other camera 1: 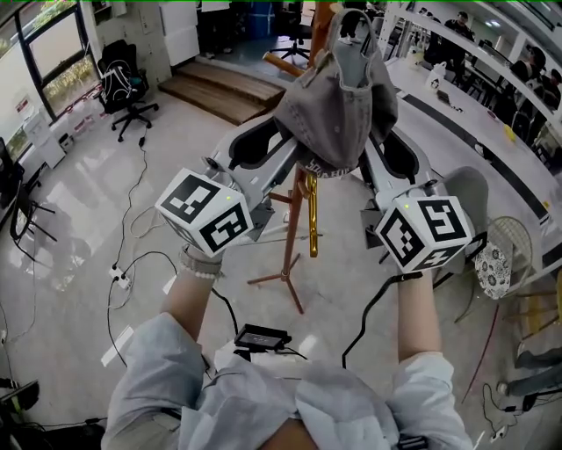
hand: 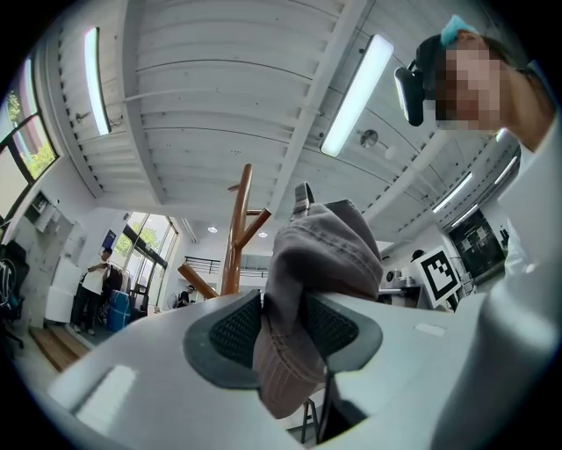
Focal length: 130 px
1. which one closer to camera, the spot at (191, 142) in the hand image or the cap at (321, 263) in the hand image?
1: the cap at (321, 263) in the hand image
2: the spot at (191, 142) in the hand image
1
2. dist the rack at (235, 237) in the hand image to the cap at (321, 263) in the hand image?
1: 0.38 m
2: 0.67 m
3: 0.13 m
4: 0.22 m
4
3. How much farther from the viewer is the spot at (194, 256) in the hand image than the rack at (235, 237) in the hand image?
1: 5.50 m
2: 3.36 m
1
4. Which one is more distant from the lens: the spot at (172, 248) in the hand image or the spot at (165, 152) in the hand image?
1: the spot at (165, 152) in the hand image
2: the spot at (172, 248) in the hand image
2
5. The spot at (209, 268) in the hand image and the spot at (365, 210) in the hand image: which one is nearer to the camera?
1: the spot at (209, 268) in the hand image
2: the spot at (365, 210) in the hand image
2
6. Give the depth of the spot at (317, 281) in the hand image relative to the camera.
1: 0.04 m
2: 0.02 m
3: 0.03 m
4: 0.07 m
4
